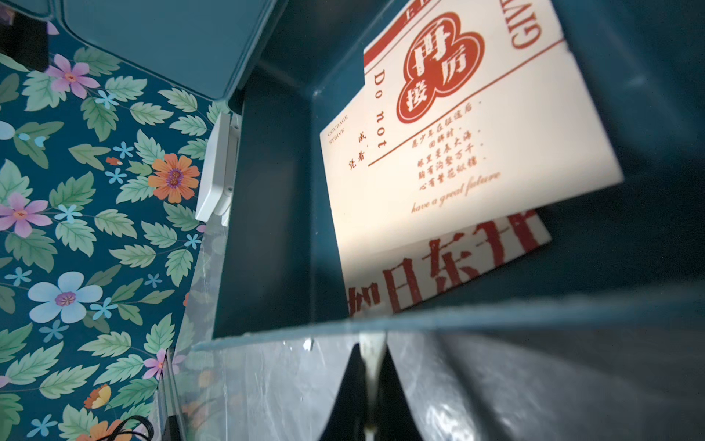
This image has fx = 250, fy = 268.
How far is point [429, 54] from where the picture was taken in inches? 4.7
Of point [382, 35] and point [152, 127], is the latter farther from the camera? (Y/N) Y
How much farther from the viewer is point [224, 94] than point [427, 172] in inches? 2.2
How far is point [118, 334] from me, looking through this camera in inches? 20.2
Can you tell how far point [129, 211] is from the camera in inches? 20.7
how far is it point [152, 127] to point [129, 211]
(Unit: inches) 7.1
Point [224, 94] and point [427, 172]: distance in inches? 5.6
